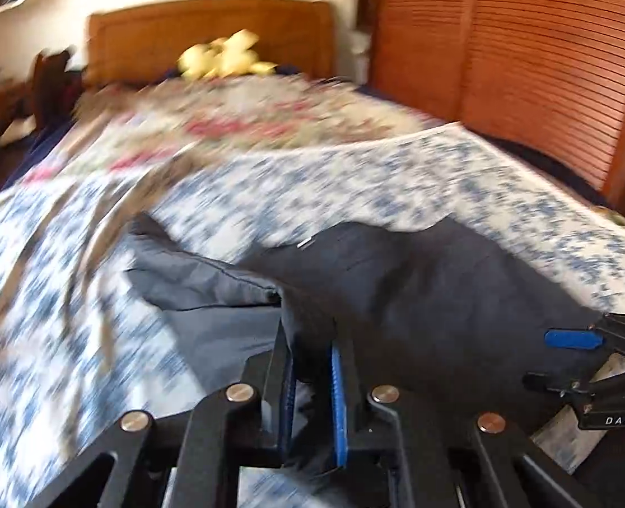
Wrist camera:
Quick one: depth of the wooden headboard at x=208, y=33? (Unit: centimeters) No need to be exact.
152 cm

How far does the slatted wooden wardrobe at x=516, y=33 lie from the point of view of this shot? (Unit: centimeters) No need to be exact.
79 cm

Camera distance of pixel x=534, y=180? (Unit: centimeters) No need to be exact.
68 cm

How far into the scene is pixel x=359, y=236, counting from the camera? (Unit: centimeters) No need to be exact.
41 cm

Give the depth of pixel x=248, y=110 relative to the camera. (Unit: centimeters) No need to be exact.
123 cm

